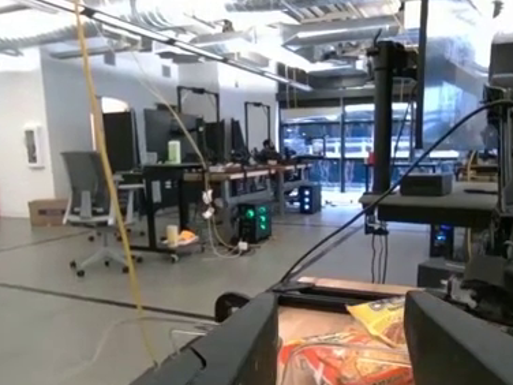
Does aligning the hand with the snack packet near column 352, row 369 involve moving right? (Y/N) Y
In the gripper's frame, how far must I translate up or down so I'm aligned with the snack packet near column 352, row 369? 24.2 cm down
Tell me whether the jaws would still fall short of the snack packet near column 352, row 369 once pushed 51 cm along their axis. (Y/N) N
